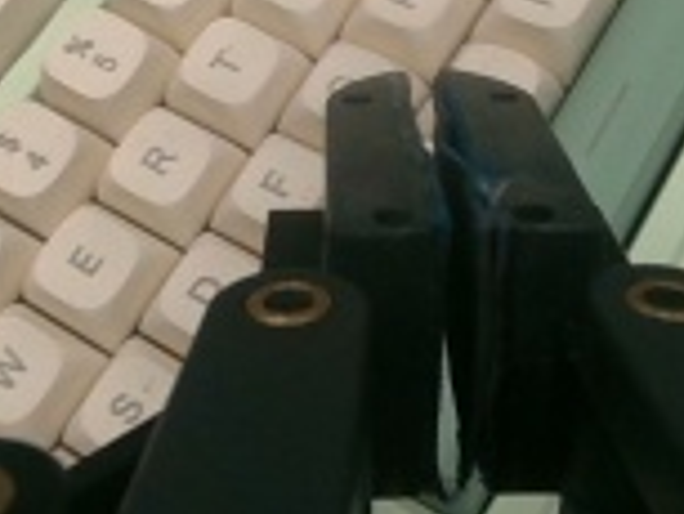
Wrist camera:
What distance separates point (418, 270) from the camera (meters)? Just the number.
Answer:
0.084
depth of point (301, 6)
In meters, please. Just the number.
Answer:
0.154
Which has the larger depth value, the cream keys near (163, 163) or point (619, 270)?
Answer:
cream keys near (163, 163)
